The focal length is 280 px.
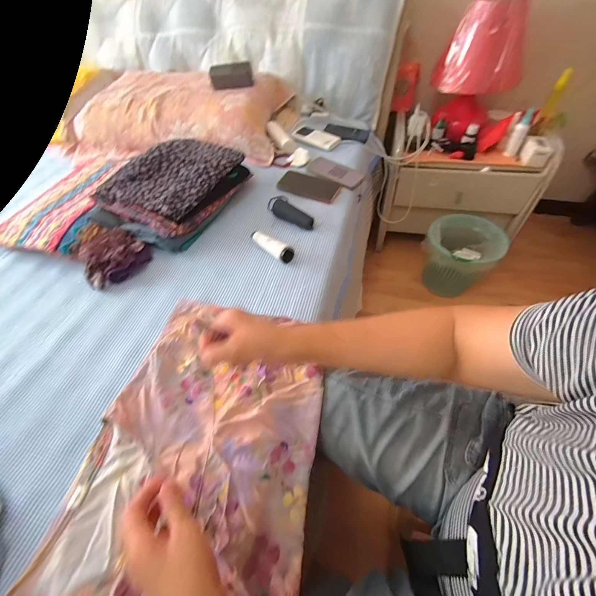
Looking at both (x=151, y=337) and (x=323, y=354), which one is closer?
(x=323, y=354)

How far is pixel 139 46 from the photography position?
1001mm

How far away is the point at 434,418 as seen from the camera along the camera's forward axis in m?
0.384

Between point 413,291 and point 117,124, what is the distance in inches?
46.43

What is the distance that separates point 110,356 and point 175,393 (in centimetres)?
15.6

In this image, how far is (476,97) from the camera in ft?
2.957

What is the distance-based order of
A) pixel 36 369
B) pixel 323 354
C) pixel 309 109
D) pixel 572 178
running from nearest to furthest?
pixel 323 354 → pixel 36 369 → pixel 309 109 → pixel 572 178

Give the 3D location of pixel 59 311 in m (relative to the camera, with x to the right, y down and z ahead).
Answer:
(-0.447, 0.025, 0.517)

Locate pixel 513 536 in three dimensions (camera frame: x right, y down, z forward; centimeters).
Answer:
(16.4, 18.2, 21.0)

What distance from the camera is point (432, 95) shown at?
108.8 cm

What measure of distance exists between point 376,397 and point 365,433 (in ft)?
0.171

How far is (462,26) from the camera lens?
797mm

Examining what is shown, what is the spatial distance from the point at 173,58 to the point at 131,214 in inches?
31.32

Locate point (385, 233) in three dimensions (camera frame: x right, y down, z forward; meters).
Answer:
(0.389, -0.288, 1.231)

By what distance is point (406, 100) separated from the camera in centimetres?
110.5

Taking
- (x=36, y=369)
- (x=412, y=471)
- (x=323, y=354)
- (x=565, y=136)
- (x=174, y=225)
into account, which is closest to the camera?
(x=323, y=354)

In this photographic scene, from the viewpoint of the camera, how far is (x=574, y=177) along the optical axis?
1208 millimetres

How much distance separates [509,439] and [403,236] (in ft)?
3.536

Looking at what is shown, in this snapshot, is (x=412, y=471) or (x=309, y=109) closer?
(x=412, y=471)

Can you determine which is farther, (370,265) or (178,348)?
(370,265)

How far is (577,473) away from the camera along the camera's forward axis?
0.191 metres

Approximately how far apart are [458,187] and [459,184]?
1.0 centimetres

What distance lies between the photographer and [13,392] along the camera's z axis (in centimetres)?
41.8
